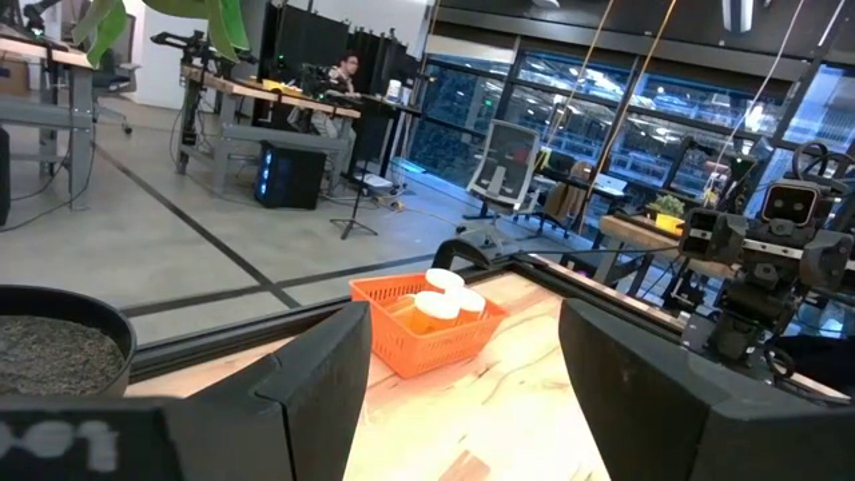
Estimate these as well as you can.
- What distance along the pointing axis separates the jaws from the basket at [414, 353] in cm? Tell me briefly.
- Approximately 24.0 cm.
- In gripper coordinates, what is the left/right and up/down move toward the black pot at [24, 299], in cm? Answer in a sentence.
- The gripper should go 21.9 cm left and 4.6 cm down.
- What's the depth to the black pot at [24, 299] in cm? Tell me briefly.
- Approximately 22.0 cm.
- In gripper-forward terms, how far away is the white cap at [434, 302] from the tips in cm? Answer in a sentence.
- That'd be 28.7 cm.
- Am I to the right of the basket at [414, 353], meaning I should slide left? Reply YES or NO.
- YES.
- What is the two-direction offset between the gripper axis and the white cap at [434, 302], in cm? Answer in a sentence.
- To line the gripper up with the white cap at [434, 302] in its own frame, it should move 0.7 cm left and 14.4 cm down.
